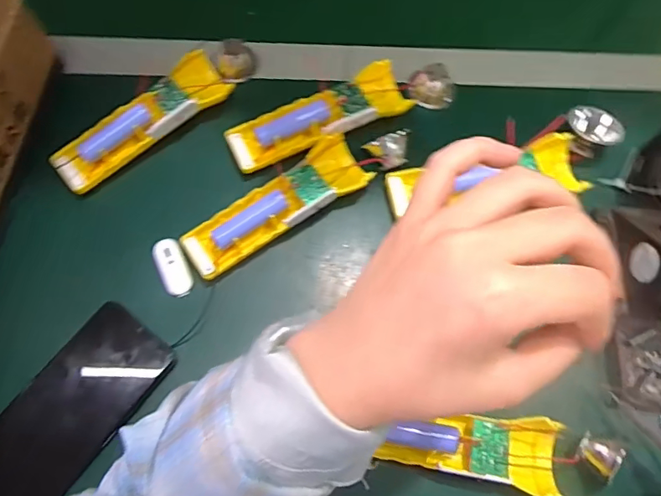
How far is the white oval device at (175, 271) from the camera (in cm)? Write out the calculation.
Edges: (162, 239), (184, 296)
Actual size ≈ 4.9 cm
Apparent size = sqrt((184 - 162)^2 + (296 - 239)^2) = 61 px
Focal length ≈ 510 px
Depth = focal length * actual size / apparent size = 510 * 4.9 / 61 = 41.0 cm
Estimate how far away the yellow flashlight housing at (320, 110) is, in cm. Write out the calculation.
Edges: (234, 160), (397, 83)
Actual size ≈ 15.8 cm
Apparent size = sqrt((397 - 234)^2 + (160 - 83)^2) = 180 px
Depth = focal length * actual size / apparent size = 510 * 15.8 / 180 = 44.8 cm
